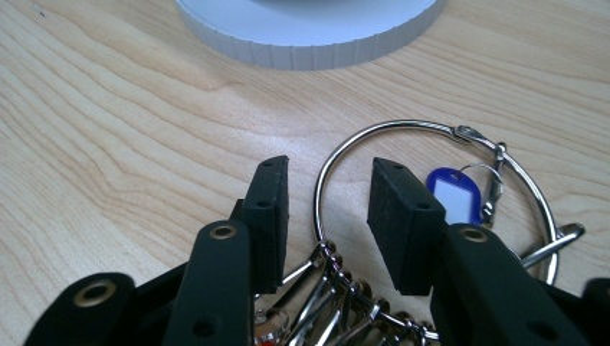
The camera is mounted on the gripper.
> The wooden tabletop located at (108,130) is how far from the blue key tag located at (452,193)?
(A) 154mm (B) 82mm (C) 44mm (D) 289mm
(A)
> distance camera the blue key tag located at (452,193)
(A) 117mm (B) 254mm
(A)
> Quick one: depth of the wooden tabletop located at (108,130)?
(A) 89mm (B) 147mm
(B)
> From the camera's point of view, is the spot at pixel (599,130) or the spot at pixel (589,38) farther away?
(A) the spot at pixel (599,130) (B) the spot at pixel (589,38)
(B)
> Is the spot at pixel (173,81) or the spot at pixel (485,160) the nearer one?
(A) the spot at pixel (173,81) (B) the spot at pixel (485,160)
(B)
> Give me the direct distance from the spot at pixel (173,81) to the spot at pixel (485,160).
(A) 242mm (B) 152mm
(B)
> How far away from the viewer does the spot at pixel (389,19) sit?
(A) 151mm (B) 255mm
(A)
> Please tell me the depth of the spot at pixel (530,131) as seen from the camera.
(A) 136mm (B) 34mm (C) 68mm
(A)
